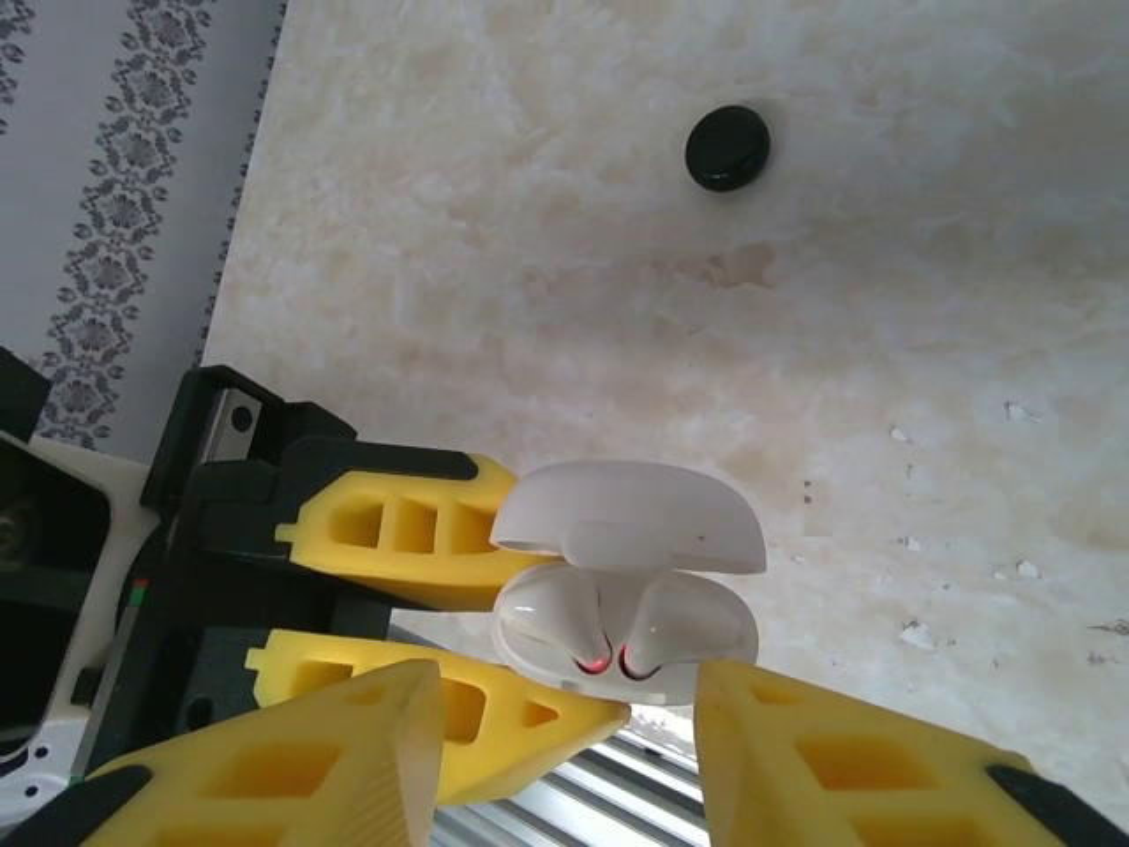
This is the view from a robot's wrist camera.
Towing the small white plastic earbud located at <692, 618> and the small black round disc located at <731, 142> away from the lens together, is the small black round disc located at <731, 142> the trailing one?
No
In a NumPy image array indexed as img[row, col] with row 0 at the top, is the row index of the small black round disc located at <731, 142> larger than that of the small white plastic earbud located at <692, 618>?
No
